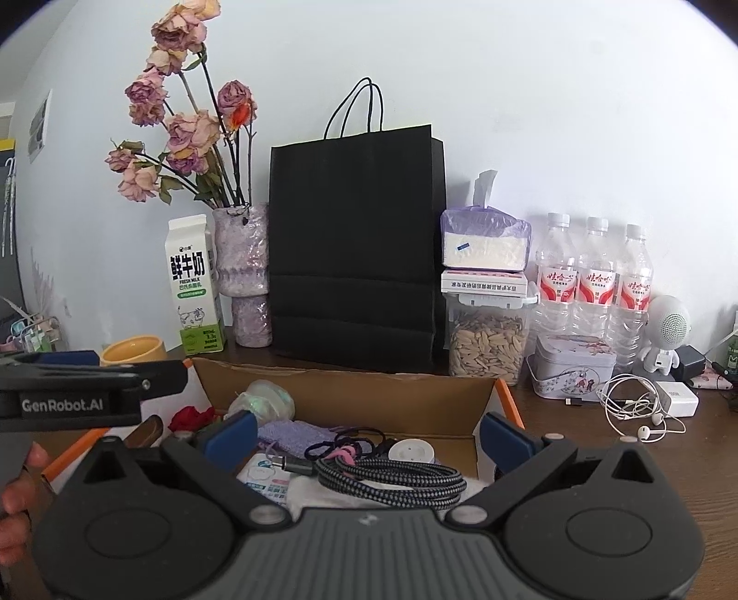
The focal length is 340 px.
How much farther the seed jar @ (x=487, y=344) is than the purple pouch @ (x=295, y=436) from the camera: 14 centimetres.
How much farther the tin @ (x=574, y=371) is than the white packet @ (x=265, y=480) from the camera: 15 centimetres.
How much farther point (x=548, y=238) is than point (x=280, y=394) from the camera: 11 centimetres.
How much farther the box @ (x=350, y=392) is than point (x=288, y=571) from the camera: 28 centimetres.
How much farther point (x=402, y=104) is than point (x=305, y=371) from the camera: 12 centimetres.
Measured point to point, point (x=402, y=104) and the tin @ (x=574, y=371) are 46 centimetres apart.
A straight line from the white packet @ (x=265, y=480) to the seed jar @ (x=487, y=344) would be 30 centimetres long.
